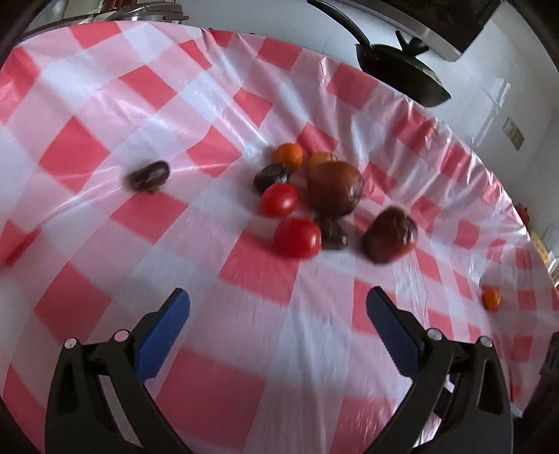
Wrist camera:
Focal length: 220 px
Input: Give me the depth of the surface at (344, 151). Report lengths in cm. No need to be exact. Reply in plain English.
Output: The surface at (344, 151) sits 29 cm from the camera.
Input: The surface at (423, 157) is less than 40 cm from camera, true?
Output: Yes
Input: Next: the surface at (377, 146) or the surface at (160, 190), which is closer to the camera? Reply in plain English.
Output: Weighing the surface at (377, 146) against the surface at (160, 190) for camera distance, the nearer is the surface at (160, 190).
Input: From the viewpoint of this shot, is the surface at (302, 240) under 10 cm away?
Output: No
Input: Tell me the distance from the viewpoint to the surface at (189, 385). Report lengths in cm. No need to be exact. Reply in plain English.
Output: The z-distance from the camera to the surface at (189, 385) is 9 cm.
